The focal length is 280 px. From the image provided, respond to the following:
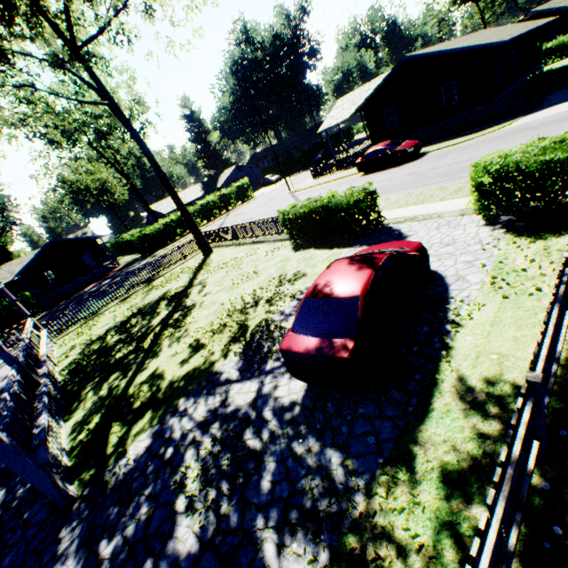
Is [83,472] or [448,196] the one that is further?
[448,196]

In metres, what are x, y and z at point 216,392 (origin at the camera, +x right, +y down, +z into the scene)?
(-1.66, 2.65, 6.93)

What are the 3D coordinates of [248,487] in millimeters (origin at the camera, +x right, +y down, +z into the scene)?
(-573, 3250, 4531)

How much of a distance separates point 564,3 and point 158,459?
62.7 meters

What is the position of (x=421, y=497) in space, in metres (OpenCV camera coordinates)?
(1.70, 2.64, 3.52)

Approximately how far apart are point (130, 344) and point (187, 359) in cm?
458

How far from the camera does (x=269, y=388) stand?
6293 mm

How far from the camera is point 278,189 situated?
135ft

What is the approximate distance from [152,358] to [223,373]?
4.03m

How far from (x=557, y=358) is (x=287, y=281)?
801cm

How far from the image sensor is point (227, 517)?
4.26m

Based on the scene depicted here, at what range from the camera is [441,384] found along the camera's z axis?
185 inches

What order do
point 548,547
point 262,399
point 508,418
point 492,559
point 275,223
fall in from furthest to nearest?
point 275,223 → point 262,399 → point 508,418 → point 548,547 → point 492,559

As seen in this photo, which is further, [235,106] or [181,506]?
[235,106]

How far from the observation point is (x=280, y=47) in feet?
216

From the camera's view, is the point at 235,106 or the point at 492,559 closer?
the point at 492,559

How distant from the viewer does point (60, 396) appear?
409 inches

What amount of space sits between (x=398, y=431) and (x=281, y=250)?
37.2 feet

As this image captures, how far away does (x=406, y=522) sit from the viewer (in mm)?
3369

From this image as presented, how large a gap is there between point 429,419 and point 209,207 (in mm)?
41668

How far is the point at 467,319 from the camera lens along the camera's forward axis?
223 inches

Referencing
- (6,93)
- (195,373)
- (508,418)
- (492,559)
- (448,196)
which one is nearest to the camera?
(492,559)

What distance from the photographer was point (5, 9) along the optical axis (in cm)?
1231
